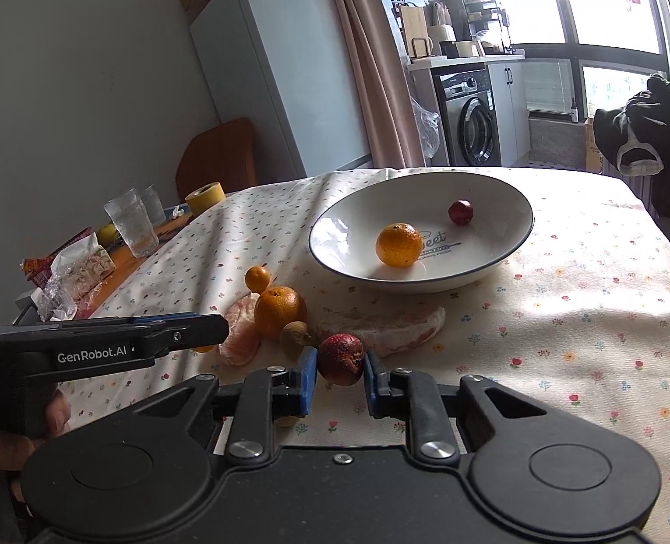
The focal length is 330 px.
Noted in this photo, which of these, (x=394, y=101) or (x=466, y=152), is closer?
(x=394, y=101)

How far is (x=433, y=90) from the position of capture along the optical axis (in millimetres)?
1353

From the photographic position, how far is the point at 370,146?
1.227 metres

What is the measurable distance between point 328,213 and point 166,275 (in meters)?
0.258

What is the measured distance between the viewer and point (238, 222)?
49.8cm

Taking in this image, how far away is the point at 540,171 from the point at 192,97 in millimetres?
1389

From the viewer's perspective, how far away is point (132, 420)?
5.9 cm

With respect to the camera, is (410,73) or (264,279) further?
(410,73)

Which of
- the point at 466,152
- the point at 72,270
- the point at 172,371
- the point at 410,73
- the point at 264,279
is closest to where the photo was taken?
the point at 172,371

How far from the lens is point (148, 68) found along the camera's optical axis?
102.4 cm

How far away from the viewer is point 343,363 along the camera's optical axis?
12.5cm

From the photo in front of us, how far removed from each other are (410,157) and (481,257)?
1.148 m

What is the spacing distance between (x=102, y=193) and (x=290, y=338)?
1303mm

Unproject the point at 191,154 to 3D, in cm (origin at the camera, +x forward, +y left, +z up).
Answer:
(124.7, 61.8, 50.5)

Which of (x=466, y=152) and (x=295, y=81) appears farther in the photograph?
(x=466, y=152)

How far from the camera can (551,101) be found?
1923mm

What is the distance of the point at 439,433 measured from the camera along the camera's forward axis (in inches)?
2.43

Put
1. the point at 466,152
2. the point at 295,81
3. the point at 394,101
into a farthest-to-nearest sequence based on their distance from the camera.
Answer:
the point at 466,152 → the point at 394,101 → the point at 295,81

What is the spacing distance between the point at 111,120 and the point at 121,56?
0.960 ft

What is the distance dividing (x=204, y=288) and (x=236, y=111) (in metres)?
1.083

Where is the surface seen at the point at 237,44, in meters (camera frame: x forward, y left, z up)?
(0.916, 0.352, 0.809)

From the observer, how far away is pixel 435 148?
145.7 centimetres

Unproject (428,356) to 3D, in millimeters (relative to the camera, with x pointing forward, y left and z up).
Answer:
(196, -59, -54)
